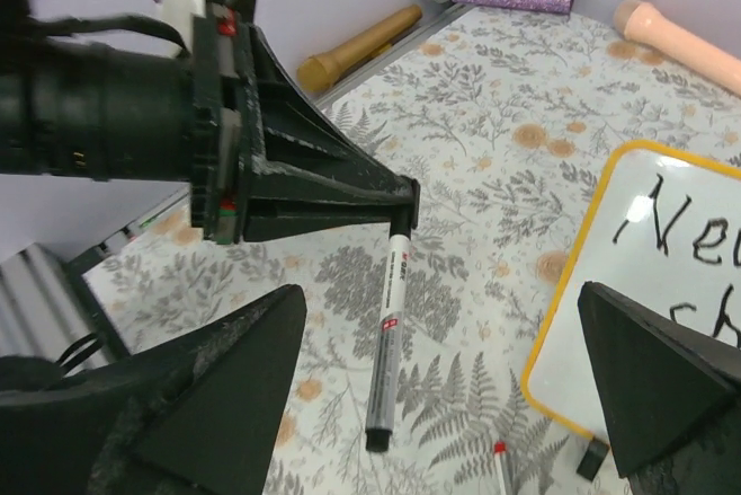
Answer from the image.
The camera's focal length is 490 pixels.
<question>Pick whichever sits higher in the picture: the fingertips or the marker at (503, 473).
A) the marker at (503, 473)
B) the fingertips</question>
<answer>B</answer>
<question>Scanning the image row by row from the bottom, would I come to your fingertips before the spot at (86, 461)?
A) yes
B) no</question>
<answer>B</answer>
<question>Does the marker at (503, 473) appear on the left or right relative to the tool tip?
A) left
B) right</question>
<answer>B</answer>
